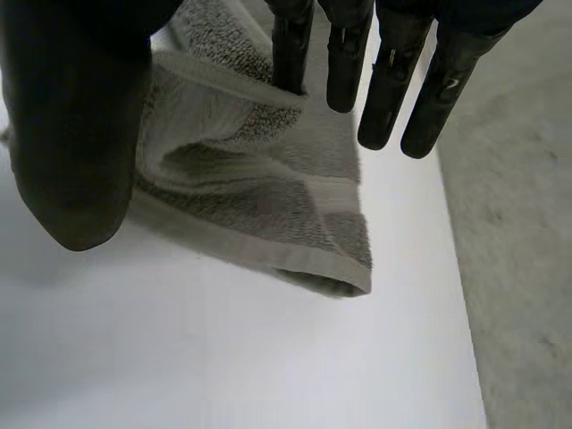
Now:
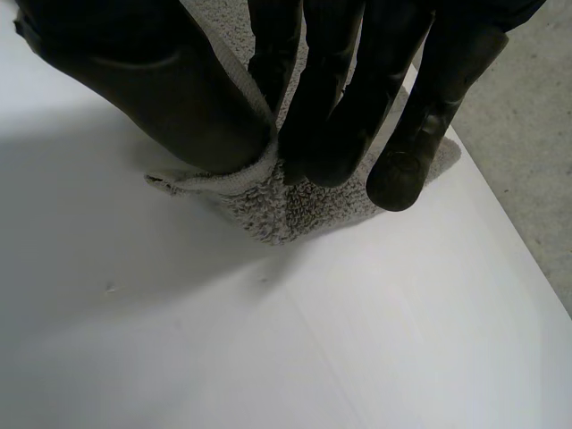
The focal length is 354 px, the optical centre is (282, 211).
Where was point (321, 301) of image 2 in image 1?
[230, 360]
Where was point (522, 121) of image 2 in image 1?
[518, 275]
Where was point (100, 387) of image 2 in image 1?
[47, 353]
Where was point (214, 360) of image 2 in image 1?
[128, 368]
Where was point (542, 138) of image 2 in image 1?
[529, 298]
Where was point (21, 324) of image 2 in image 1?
[22, 295]
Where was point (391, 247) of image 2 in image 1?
[318, 340]
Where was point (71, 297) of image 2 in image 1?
[58, 289]
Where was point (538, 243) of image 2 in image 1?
[492, 393]
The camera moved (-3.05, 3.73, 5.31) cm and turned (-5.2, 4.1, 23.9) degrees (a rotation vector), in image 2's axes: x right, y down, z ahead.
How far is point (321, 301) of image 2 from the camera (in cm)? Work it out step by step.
In image 1: (230, 360)
Lens distortion: small
Corrected for the turn = (230, 360) rotated by (5.2, -4.1, -23.9) degrees = (264, 338)
Shift in x = 264 − 321 = -57 px
Pixels from centre = 264 − 282 = -18 px
Depth = (focal length × move right − pixels from centre × move ahead) ÷ shift = (354 × (-3.05) − (-18) × 5.31) ÷ (-57) = (-1079.7 − (-95.58)) ÷ (-57) = -984.12 ÷ (-57) = 17.3 cm
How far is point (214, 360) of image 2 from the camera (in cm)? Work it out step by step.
In image 1: (128, 368)
Lens distortion: small
Corrected for the turn = (128, 368) rotated by (5.2, -4.1, -23.9) degrees = (175, 388)
Shift in x = 175 − 214 = -39 px
Pixels from centre = 175 − 282 = -107 px
Depth = (focal length × move right − pixels from centre × move ahead) ÷ shift = (354 × (-3.05) − (-107) × 5.31) ÷ (-39) = (-1079.7 − (-568.17)) ÷ (-39) = -511.53 ÷ (-39) = 13.1 cm
